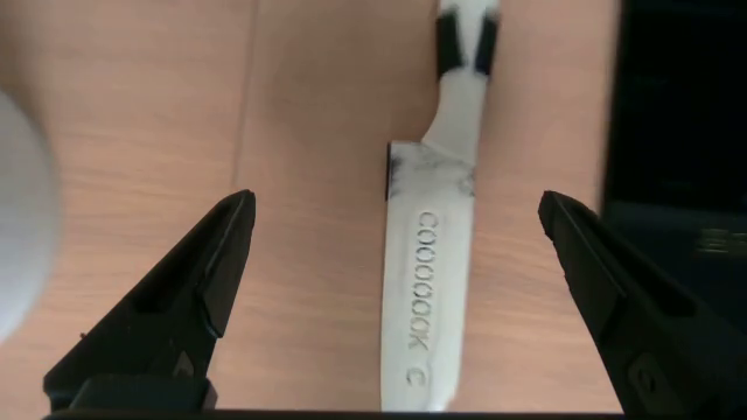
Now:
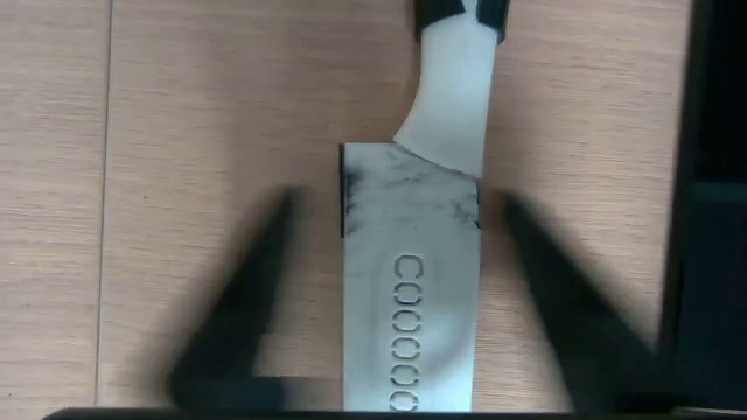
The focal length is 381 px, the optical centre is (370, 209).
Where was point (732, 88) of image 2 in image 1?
[636, 117]
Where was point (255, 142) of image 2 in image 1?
[334, 137]
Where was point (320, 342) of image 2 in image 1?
[367, 265]
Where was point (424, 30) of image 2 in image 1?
[442, 75]
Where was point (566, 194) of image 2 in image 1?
[530, 179]
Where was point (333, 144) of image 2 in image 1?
[382, 137]
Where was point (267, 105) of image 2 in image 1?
[343, 114]
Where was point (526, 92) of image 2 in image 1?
[505, 114]
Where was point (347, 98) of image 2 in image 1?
[392, 112]
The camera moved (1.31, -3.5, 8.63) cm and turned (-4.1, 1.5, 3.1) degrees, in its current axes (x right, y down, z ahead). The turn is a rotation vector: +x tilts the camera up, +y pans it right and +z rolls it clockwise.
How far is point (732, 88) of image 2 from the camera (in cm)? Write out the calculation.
Match in image 1: (636, 117)
Lens distortion: small
With the camera's turn undone = (636, 117) rotated by (4.1, -1.5, -3.1) degrees = (621, 75)
Shift in x = 621 - 732 = -111 px
Pixels from centre = 621 - 370 = 251 px
Depth = (focal length · move right - pixels from centre · move ahead) / shift = (381 · 1.31 - 251 · 8.63) / (-111) = (499.11 - 2166.13) / (-111) = -1667.02 / (-111) = 15.0 cm
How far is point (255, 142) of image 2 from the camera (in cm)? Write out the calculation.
Match in image 1: (334, 137)
Lens distortion: small
With the camera's turn undone = (334, 137) rotated by (4.1, -1.5, -3.1) degrees = (319, 110)
Shift in x = 319 - 255 = 64 px
Pixels from centre = 319 - 370 = -51 px
Depth = (focal length · move right - pixels from centre · move ahead) / shift = (381 · 1.31 - (-51) · 8.63) / 64 = (499.11 - (-440.13)) / 64 = 939.24 / 64 = 14.7 cm
